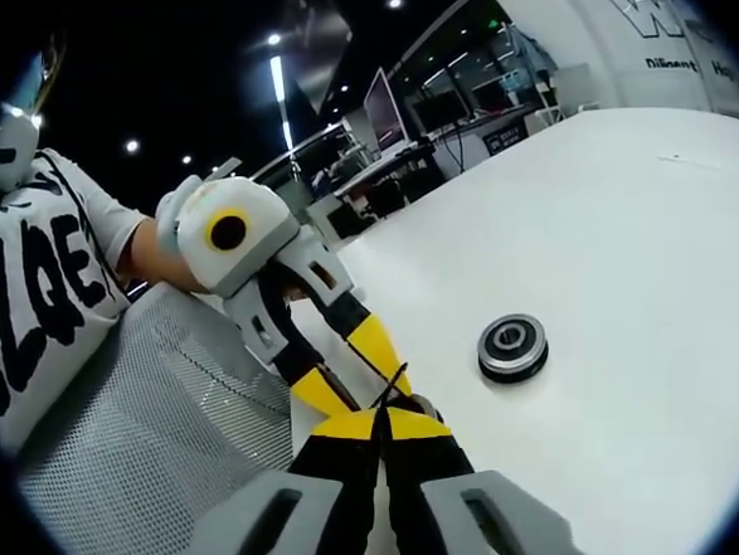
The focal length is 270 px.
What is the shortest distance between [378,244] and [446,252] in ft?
0.59

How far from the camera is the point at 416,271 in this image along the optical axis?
31.0 centimetres

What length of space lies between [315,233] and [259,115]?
4101 mm

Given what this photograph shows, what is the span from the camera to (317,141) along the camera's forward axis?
3846mm

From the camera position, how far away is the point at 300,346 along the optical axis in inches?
5.86

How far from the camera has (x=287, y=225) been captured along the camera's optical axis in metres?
0.17

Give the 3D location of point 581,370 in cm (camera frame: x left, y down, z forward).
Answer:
(-11.4, 4.9, 10.4)

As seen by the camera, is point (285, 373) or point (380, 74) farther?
point (380, 74)

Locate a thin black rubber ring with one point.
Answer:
(390,385)

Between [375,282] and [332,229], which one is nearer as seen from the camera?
[375,282]

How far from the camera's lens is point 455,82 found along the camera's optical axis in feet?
9.52

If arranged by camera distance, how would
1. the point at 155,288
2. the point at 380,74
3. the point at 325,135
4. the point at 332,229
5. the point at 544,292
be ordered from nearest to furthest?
the point at 544,292 → the point at 155,288 → the point at 380,74 → the point at 332,229 → the point at 325,135

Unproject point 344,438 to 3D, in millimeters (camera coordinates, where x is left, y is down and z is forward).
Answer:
(8, 53, 76)

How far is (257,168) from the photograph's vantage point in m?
4.17

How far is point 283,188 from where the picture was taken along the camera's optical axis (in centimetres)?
381.5

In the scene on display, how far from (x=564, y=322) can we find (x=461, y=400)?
0.08 meters

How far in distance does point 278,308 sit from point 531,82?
252.8 centimetres

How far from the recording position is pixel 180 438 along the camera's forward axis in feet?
0.46
